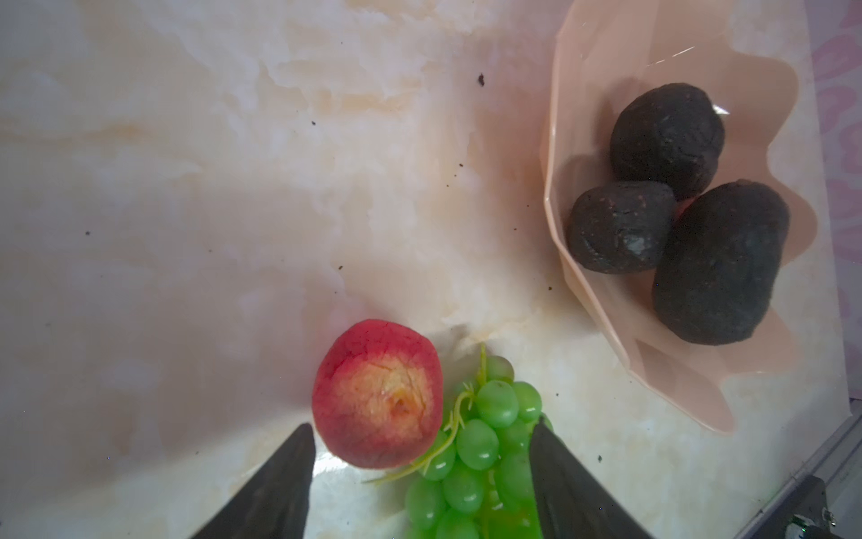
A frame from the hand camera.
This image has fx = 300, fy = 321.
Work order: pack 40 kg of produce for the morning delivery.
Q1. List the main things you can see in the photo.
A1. red fruit, green grapes, scalloped bowl, three dark lumps, gripper fingers

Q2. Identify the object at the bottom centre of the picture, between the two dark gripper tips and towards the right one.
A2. It is a bunch of green grapes.

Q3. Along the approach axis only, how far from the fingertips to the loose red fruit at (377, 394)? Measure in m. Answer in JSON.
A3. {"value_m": 0.013}

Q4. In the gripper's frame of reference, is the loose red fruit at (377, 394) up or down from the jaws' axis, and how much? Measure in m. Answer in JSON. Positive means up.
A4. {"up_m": 0.006}

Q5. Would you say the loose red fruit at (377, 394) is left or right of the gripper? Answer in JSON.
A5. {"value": "left"}

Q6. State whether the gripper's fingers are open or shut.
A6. open

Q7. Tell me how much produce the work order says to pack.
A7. 40 kg

